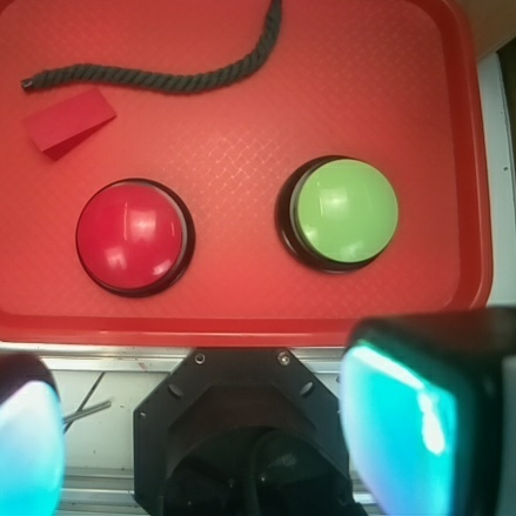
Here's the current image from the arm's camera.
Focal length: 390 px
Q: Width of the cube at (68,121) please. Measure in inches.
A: 1.4in.
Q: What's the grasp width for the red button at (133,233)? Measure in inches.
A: 3.3in.
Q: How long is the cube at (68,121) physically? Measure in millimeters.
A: 65mm.
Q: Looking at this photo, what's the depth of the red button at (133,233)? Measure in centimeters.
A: 26.7cm.
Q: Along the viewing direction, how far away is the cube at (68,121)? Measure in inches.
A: 11.6in.
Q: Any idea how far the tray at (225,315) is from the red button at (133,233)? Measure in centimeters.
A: 9.2cm.
